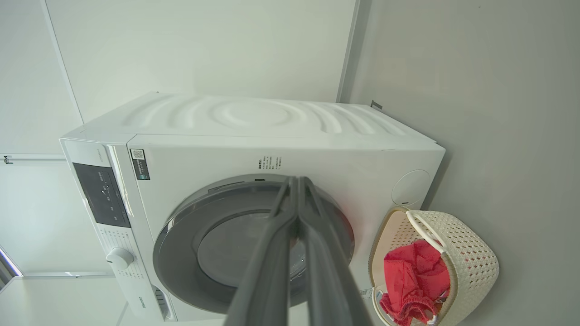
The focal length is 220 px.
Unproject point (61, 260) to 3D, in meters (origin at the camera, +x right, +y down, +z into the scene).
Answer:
(-1.112, 0.479, 1.034)

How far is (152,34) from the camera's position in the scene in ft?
2.36

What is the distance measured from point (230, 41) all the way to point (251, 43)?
0.07 meters

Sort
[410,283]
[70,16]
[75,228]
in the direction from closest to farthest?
[410,283], [70,16], [75,228]

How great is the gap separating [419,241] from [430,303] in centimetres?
12.5

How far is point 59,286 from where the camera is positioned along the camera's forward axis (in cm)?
98.8

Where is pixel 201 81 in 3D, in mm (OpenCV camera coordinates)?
(-324, -301, 823)

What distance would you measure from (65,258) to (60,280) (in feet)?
0.33

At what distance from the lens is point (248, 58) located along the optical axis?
79.4 cm

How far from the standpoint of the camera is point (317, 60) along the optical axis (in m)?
0.84

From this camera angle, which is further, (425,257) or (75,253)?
(75,253)

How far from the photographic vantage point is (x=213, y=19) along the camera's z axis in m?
0.73

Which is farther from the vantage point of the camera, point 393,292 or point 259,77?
point 259,77

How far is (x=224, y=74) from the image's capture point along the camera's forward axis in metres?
0.82

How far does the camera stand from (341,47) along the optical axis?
2.731 feet

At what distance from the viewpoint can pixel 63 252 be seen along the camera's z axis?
3.367 ft

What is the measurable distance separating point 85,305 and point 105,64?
1030 millimetres

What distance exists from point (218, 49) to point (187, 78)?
6.13 inches

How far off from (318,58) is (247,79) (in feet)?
0.92

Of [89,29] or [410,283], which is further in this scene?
[89,29]

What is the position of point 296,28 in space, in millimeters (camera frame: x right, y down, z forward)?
(27, -475, 782)

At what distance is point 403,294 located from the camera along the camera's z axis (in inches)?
15.12

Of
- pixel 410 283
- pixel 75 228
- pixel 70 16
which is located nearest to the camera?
pixel 410 283
